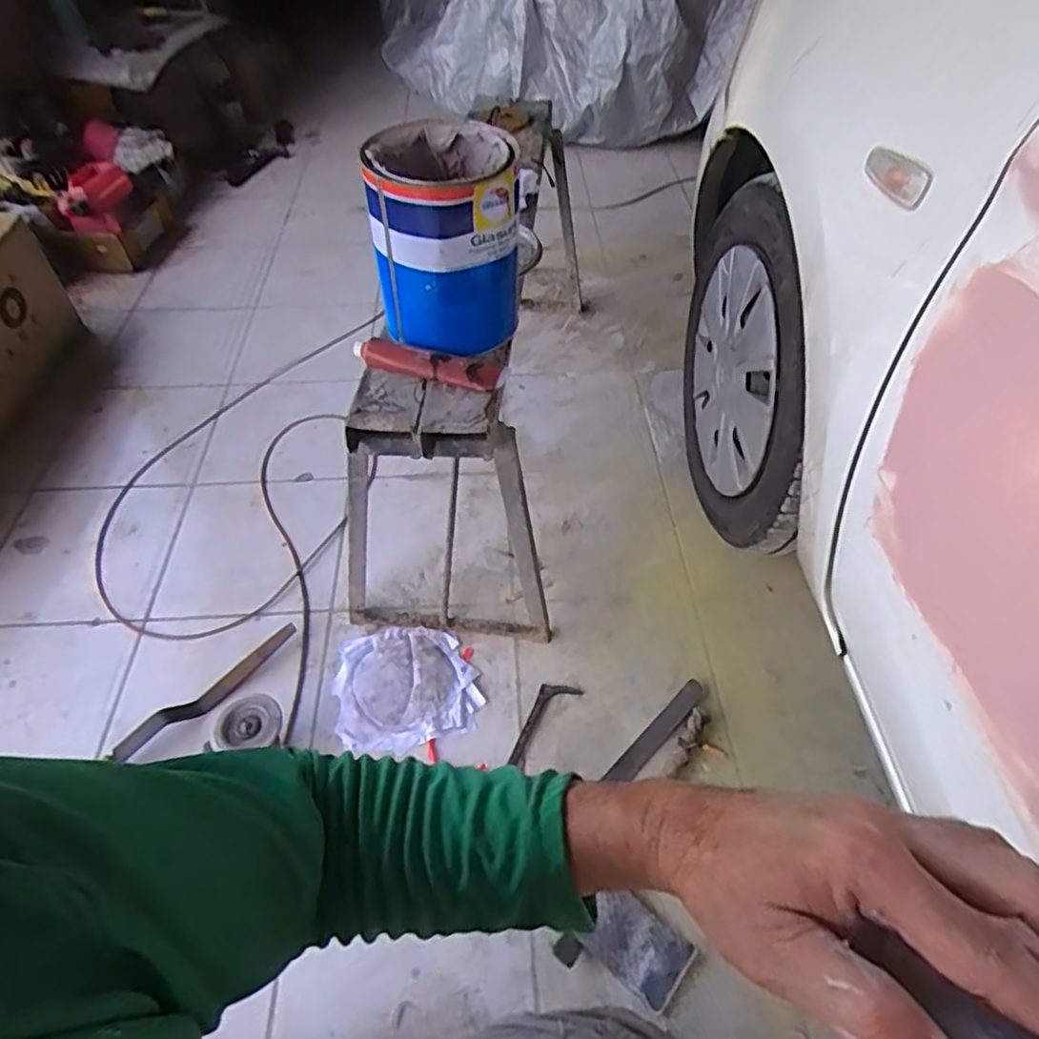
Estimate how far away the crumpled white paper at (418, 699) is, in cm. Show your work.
Edges: (332, 693), (483, 693)
Physical size ≈ 23.0 cm
Size in the image = 483 − 332 = 151 px
Focal length ≈ 660 px
Depth = focal length × physical size / size in the image = 660 × 23.0 / 151 = 100.5 cm
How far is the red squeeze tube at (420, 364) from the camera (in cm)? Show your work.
Edges: (355, 349), (502, 380)
Physical size ≈ 17.3 cm
Size in the image = √((502 − 355)² + (380 − 349)²) = 150 px
Depth = focal length × physical size / size in the image = 660 × 17.3 / 150 = 76.1 cm
